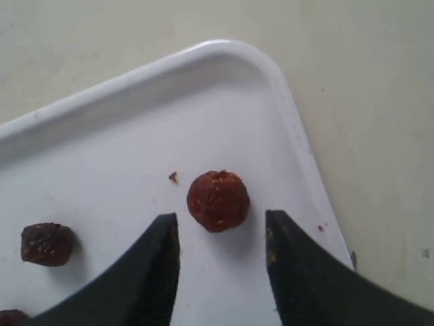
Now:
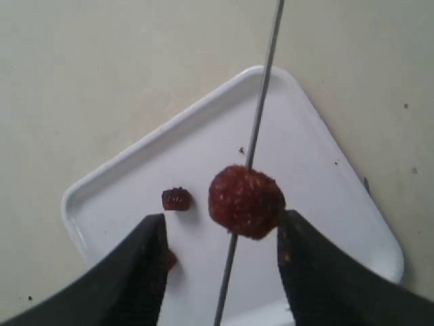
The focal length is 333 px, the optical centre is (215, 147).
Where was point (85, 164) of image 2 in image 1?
out of view
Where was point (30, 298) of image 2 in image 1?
out of view
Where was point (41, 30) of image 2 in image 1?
out of view
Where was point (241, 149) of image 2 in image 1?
[174, 174]
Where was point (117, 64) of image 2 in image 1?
out of view
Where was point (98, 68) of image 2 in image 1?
out of view
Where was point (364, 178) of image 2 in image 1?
[352, 253]
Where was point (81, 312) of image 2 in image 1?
on the gripper
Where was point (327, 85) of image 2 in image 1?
[327, 100]
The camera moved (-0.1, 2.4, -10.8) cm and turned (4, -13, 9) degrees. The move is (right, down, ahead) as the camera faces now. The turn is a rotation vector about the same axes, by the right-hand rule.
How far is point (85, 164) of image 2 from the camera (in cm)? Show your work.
Same point in image 1: out of view, so can't triangulate
Depth ≈ 33.1 cm
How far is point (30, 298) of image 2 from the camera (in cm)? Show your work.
Same point in image 1: out of view, so can't triangulate
Depth ≈ 37.2 cm
